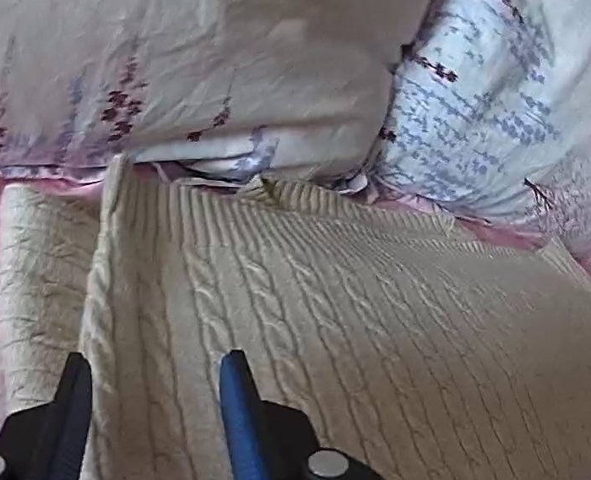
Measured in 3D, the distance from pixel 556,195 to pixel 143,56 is 16.6 inches.
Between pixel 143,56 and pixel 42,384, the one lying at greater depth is pixel 143,56.
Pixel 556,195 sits 19.0 inches from the camera.
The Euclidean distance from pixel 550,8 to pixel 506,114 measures 4.7 inches.
